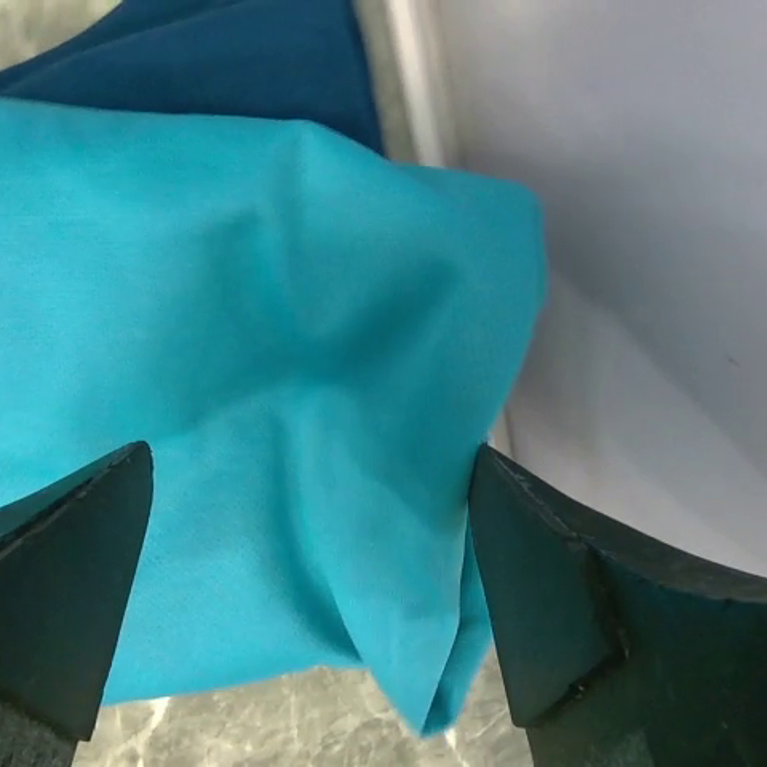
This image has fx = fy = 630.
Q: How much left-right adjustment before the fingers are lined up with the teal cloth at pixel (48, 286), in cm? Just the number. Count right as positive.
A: -6.4
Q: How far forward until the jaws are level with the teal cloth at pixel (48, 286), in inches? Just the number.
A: 1.4
